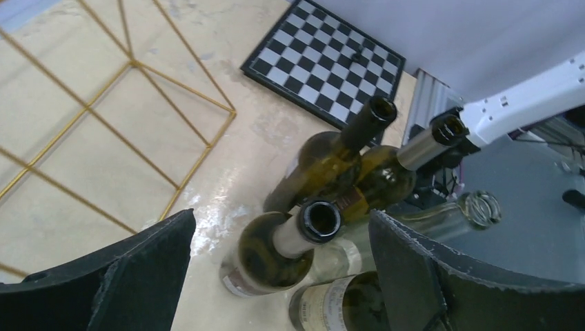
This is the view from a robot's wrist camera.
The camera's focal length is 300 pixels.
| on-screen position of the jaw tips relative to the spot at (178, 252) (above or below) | above |
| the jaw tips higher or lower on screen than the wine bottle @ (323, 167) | lower |
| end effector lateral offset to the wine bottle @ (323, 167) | 1.4 inches right |
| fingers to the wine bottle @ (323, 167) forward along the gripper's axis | 5.1 inches |
